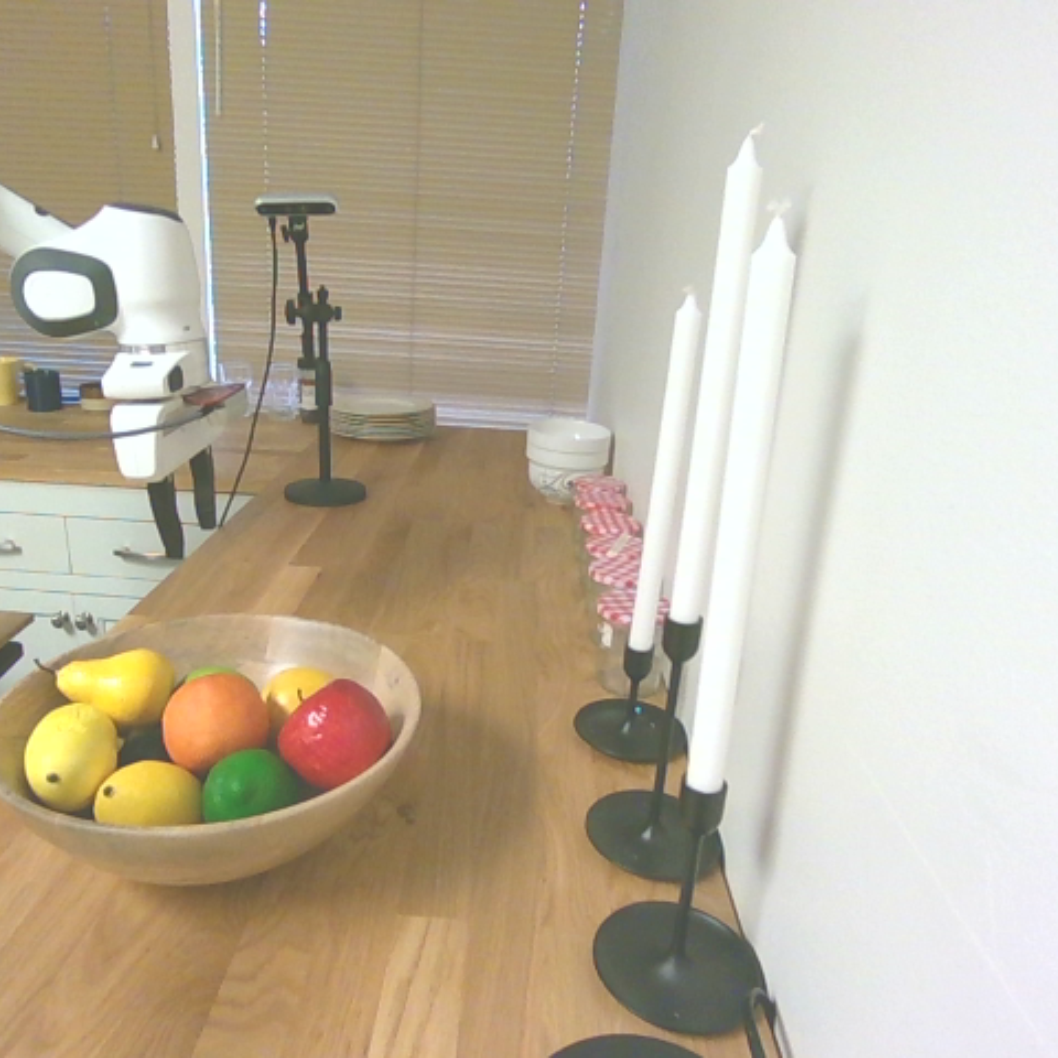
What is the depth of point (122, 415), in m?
0.805
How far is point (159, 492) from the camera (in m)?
0.863
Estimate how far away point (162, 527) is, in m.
0.884
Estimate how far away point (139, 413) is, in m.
0.803
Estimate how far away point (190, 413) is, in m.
0.901
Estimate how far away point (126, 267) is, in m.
0.807
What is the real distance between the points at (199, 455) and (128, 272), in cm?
21.7
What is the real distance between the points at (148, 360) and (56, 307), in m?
0.095
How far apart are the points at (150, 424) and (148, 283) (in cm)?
13.5
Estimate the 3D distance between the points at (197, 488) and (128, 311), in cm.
21.8
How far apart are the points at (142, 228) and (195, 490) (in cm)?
29.1
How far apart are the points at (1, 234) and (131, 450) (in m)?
0.309
